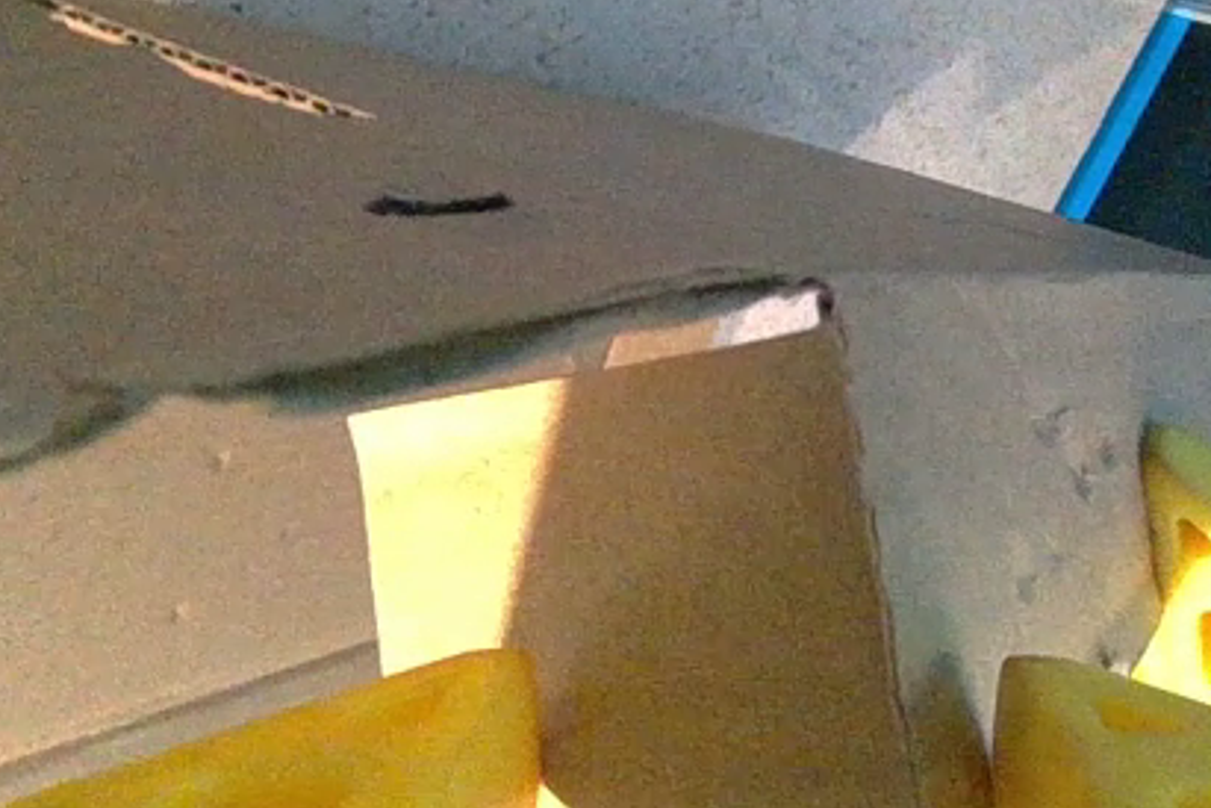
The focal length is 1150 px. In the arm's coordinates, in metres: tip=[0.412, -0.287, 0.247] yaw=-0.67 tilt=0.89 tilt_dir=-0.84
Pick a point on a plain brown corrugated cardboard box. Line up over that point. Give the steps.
Plain brown corrugated cardboard box: at (779, 455)
Spot straight below the gripper: (763, 715)
Offset right in the picture ~ 0.004 m
Offset up in the picture ~ 0.024 m
Picture right, in the arm's axes = (cos(yaw), sin(yaw)) = (cos(-0.67), sin(-0.67)) = (0.784, -0.621)
Picture up, in the arm's axes = (-sin(yaw), cos(yaw)) = (0.621, 0.784)
Move = offset right * picture right + offset up * picture up = 0.004 * (0.784, -0.621) + 0.024 * (0.621, 0.784) = (0.018, 0.016) m
New position = tip + move = (0.412, -0.287) + (0.018, 0.016) = (0.430, -0.271) m
Length of the move = sqrt(0.018**2 + 0.016**2) = 0.024 m
Lined up before the move (within 0.02 m)? 0.024 >= 0.02, so no
